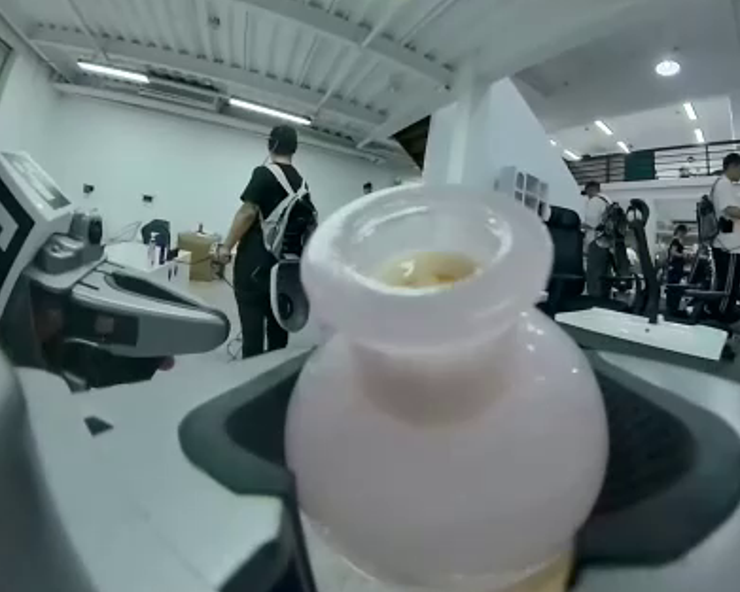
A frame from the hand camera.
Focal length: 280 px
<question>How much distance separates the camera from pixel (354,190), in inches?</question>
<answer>211 in</answer>
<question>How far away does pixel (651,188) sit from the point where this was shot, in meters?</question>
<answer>3.77 m</answer>
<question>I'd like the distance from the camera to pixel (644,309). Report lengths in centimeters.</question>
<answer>113 cm</answer>
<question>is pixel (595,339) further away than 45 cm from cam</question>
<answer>Yes</answer>
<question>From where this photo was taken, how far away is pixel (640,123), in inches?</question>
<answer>153 in</answer>
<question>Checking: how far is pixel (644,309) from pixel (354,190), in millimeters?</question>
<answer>5084 mm</answer>
